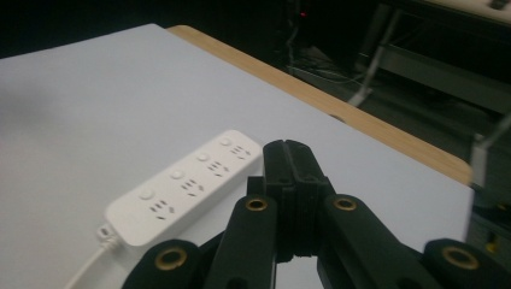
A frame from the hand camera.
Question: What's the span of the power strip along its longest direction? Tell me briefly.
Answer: Physically, the power strip is about 205 millimetres in length.

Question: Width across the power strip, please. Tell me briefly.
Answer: The width across the power strip works out to 72 millimetres.

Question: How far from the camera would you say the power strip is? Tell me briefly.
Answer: The power strip lies at roughly 283 millimetres from the camera.

